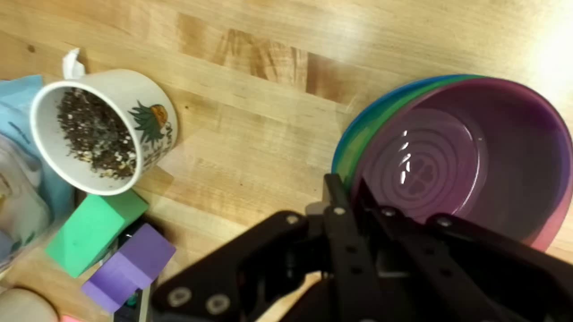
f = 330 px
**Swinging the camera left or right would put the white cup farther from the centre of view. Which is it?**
right

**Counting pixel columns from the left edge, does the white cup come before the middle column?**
yes

